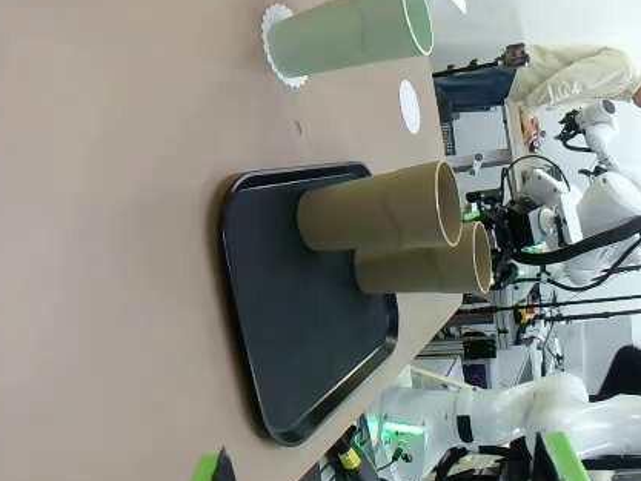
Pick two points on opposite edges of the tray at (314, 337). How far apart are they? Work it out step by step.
Real span ~ 26.3 cm
Endpoints: (284, 170), (334, 409)
Span in pixels = sqrt((334 - 284)**2 + (409 - 170)**2) = 244 px
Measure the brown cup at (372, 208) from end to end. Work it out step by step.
Real span ~ 17.1 cm
Endpoints: (296, 215), (459, 202)
Span in pixels = sqrt((459 - 296)**2 + (215 - 202)**2) = 164 px
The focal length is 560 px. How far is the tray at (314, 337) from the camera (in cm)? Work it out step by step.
Distance from the camera = focal length * real span / span in pixels = 560 * 26.3 / 244 = 60.4 cm
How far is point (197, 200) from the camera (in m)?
0.438
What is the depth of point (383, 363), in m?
0.716
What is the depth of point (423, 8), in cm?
55.7
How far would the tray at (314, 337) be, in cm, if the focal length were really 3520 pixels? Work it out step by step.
Distance from the camera = focal length * real span / span in pixels = 3520 * 26.3 / 244 = 379.4 cm
